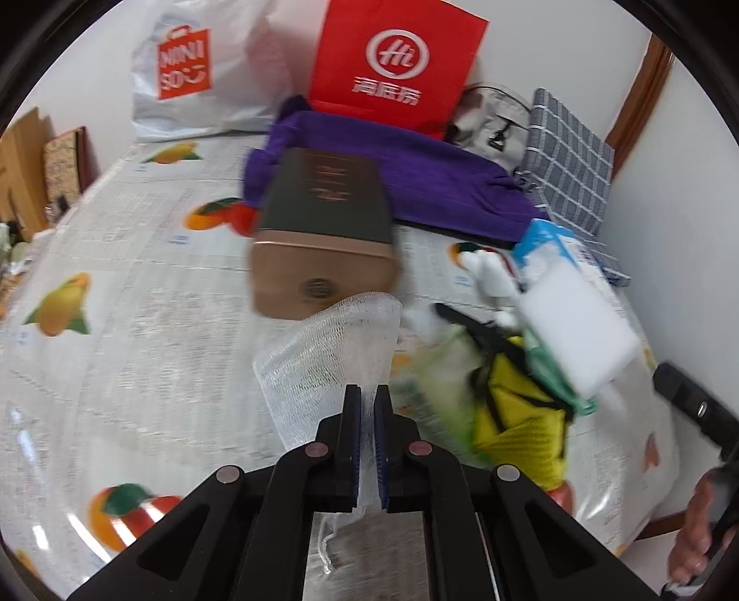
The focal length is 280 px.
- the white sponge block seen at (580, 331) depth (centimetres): 13
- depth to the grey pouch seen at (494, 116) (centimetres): 35
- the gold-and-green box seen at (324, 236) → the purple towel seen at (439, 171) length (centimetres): 31
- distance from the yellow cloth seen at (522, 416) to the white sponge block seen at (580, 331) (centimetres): 6
